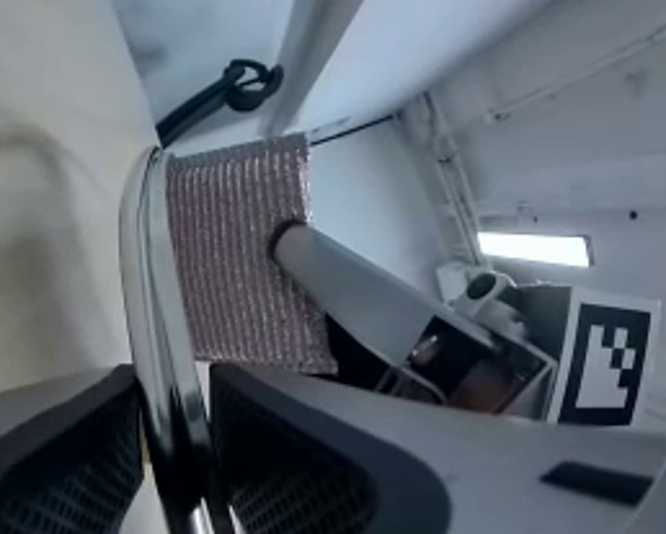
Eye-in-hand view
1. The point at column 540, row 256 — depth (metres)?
2.939 metres
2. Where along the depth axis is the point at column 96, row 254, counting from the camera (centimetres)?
21.5 centimetres
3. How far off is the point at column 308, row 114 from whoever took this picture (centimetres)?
264.5 centimetres
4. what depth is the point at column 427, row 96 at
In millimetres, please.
3826 millimetres
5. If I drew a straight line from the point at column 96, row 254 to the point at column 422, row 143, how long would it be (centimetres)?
437.2 centimetres
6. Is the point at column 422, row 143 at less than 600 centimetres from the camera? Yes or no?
Yes
